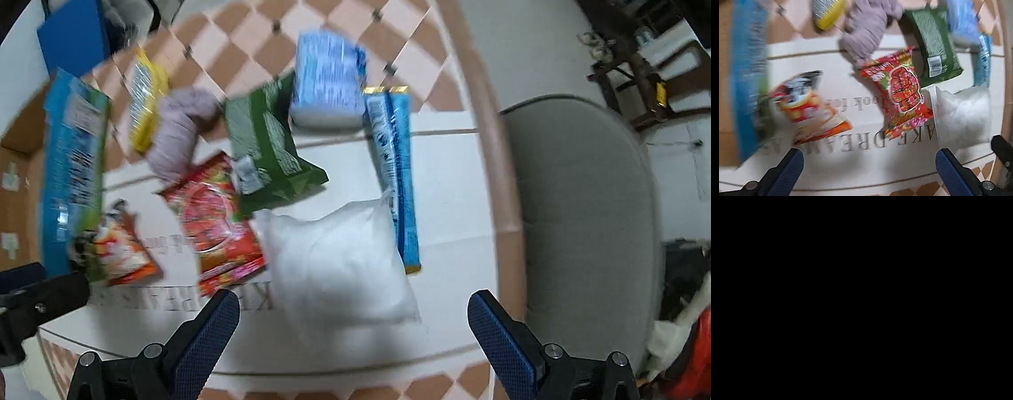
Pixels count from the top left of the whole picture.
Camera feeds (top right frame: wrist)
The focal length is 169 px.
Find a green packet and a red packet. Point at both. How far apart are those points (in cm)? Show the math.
Green packet: pixel (934, 46), depth: about 21.8 cm
Red packet: pixel (898, 90), depth: about 22.8 cm
Gap across the image: about 8.2 cm
Depth gap = 22.8 - 21.8 = 1.0 cm
Distance = sqrt(gap across the image^2 + depth gap^2) = sqrt(8.2^2 + 1.0^2) = 8.3 cm
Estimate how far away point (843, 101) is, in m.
0.23
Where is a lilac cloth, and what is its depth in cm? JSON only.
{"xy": [867, 26], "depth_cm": 20.6}
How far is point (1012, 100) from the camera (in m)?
0.29
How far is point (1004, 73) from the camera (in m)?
0.28
